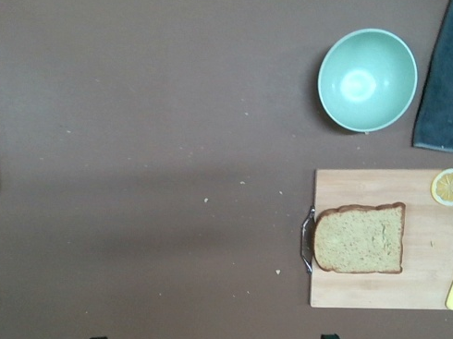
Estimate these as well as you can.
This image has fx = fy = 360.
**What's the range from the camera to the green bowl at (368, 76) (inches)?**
20.4 inches

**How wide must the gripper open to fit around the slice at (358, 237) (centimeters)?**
14.5 centimeters

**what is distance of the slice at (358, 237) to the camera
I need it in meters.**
0.580 meters

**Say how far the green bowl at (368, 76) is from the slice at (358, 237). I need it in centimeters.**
24.8 centimeters

